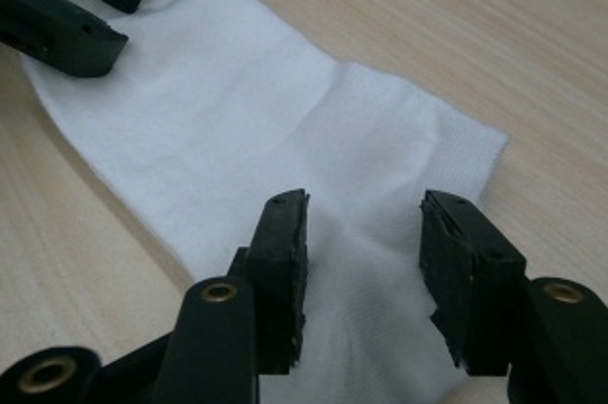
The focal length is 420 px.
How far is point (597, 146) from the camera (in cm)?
13.2
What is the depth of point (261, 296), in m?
0.07
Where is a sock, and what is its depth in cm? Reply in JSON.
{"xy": [257, 131], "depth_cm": 12.1}
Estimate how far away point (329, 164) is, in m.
0.11
